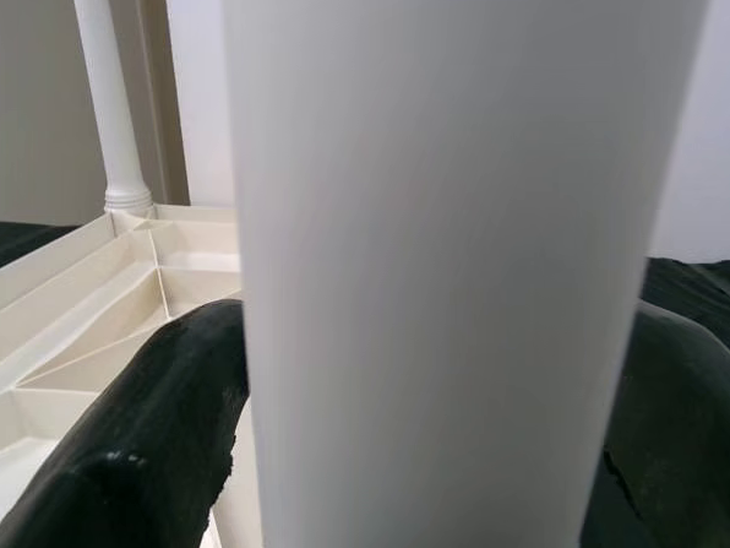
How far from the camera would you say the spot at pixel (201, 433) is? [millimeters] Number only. 65
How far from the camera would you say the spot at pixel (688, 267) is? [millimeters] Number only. 553
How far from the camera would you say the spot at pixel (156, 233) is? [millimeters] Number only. 532
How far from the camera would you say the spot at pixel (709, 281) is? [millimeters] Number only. 547
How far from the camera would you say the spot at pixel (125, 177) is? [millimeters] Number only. 512
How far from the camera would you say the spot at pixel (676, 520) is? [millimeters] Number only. 65
